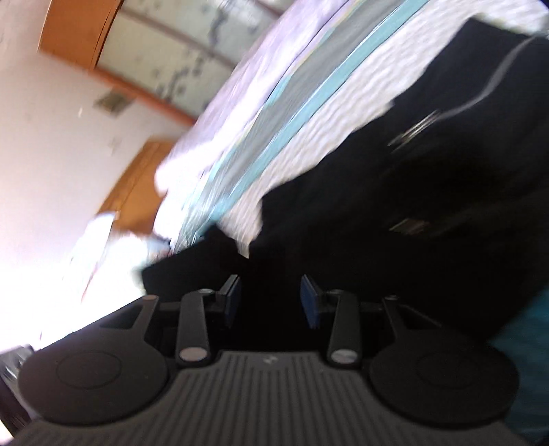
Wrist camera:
- how far away is the point at (370, 315) from the camera in this shot
I need it in centimeters. Roughly is fine. Tell me briefly.
- Its depth is about 8 cm.
- Given 2.9 cm, is the point at (89, 344) nearer the camera than that? Answer yes or no.
- No.
- Distance between the point at (129, 357) and the point at (392, 396) please
I need it in centimeters. Roughly is fine. Tell me briefly.
- Looks like 6 cm.
